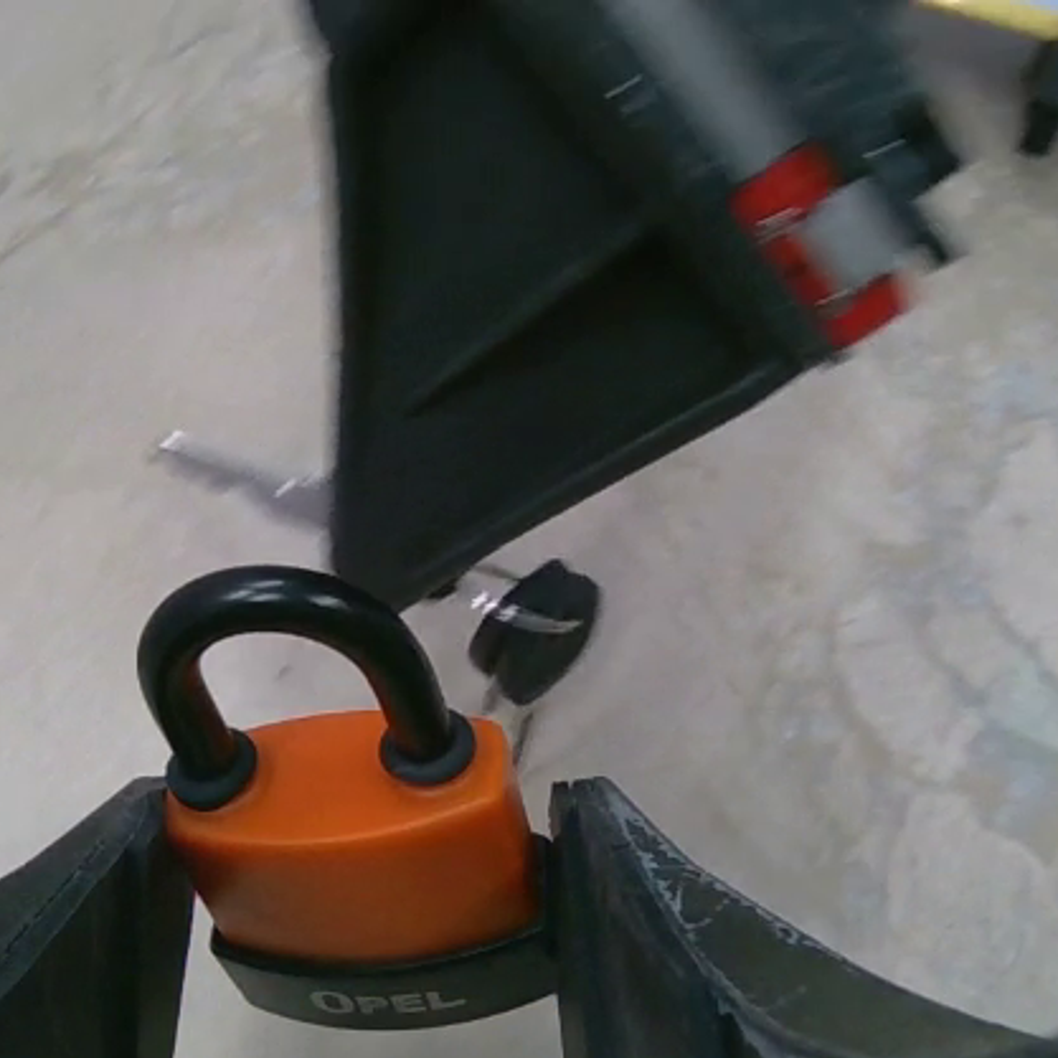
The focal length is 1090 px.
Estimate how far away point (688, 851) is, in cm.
21.4
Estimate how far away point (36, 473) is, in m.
0.250
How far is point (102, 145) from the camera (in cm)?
30.2
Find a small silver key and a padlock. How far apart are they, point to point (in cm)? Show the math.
Small silver key: at (290, 496), depth ≈ 24.5 cm
Padlock: at (364, 856), depth ≈ 11.8 cm
Difference in the image plane ≈ 5.9 cm
Depth difference = 24.5 - 11.8 = 12.7 cm
Straight-line distance = sqrt(difference in the image plane^2 + depth difference^2) = sqrt(5.9^2 + 12.7^2) = 14.0 cm
